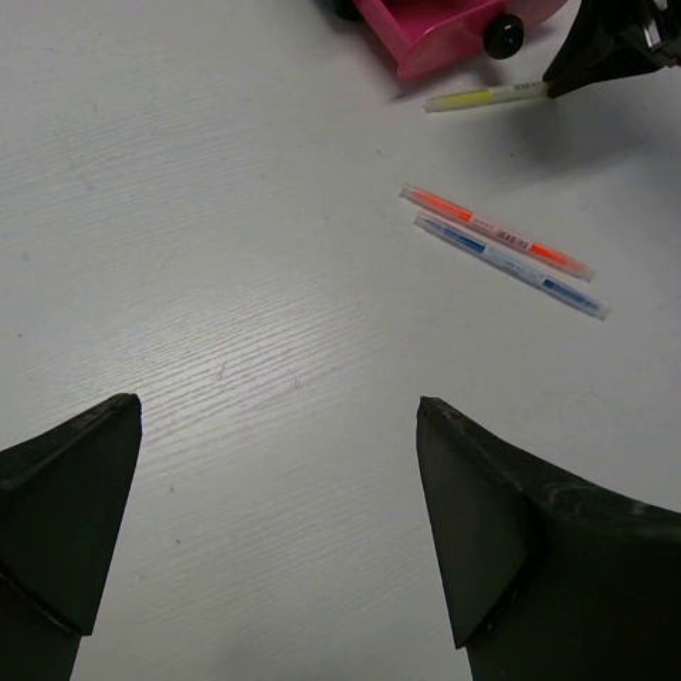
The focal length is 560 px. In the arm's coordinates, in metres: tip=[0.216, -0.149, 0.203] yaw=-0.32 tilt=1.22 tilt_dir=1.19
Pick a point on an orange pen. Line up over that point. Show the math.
Orange pen: at (414, 195)
Going straight down, the gripper lands at: (232, 478)
Gap right in the image ≈ 0.121 m
Gap up in the image ≈ 0.201 m
Image right, in the arm's axes = (cos(yaw), sin(yaw)) = (cos(-0.32), sin(-0.32)) = (0.949, -0.315)
Image up, in the arm's axes = (-sin(yaw), cos(yaw)) = (0.315, 0.949)
Move = gap right · image right + gap up · image up = 0.121 · (0.949, -0.315) + 0.201 · (0.315, 0.949) = (0.178, 0.153) m
Target = tip + move = (0.216, -0.149) + (0.178, 0.153) = (0.394, 0.004) m
Distance to move = √(0.178² + 0.153²) = 0.235 m
Lined up already (within 0.02 m)? 0.235 ≥ 0.02, so no
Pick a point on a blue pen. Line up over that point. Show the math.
Blue pen: at (453, 234)
Going straight down, the gripper lands at: (232, 478)
Gap right in the image ≈ 0.148 m
Gap up in the image ≈ 0.171 m
Image right, in the arm's axes = (cos(yaw), sin(yaw)) = (cos(-0.32), sin(-0.32)) = (0.949, -0.315)
Image up, in the arm's axes = (-sin(yaw), cos(yaw)) = (0.315, 0.949)
Move = gap right · image right + gap up · image up = 0.148 · (0.949, -0.315) + 0.171 · (0.315, 0.949) = (0.194, 0.116) m
Target = tip + move = (0.216, -0.149) + (0.194, 0.116) = (0.410, -0.033) m
Distance to move = √(0.194² + 0.116²) = 0.226 m
Lined up already (within 0.02 m)? 0.226 ≥ 0.02, so no
